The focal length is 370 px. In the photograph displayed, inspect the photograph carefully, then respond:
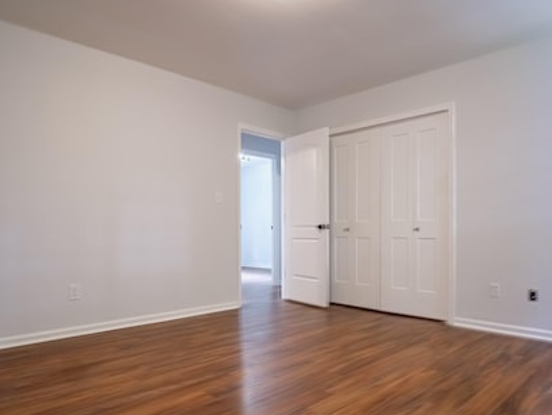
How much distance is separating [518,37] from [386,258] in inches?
89.2

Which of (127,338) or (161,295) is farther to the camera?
(161,295)

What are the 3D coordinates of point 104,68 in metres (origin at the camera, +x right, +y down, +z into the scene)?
(-1.56, -1.25, 3.34)

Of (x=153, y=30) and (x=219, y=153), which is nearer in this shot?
(x=153, y=30)

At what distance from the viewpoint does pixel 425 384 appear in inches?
85.5

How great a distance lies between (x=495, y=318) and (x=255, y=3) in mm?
3266

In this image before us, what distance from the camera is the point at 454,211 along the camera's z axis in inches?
148

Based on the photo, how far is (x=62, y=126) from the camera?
304cm

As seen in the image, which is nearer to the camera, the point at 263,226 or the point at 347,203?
the point at 347,203

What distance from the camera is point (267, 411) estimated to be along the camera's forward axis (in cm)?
175

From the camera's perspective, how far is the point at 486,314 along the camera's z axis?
11.6 feet

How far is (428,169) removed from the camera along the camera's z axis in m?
4.01

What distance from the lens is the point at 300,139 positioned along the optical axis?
4.84m

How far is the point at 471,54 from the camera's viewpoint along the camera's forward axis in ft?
12.0

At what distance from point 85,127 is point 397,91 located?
3.17 metres

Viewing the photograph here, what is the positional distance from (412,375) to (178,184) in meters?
2.72

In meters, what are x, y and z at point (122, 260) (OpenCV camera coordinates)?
(-1.45, 0.50, 3.34)

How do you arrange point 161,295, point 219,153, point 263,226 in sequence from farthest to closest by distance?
point 263,226
point 219,153
point 161,295

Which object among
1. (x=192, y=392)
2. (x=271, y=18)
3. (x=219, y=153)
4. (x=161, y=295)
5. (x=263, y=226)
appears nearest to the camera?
(x=192, y=392)

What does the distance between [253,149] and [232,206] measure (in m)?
2.06

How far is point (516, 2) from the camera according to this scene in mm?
2867

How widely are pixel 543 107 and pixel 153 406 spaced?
146 inches

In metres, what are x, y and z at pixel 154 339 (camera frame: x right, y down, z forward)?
(-1.01, 1.10, 2.93)
